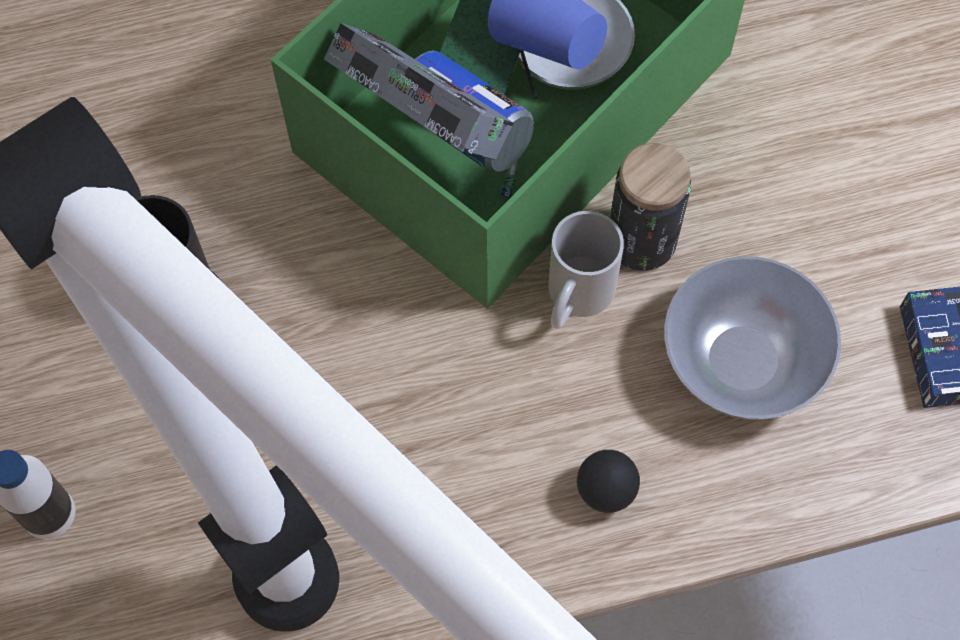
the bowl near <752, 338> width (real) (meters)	0.16
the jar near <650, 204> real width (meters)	0.07
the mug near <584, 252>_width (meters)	0.06
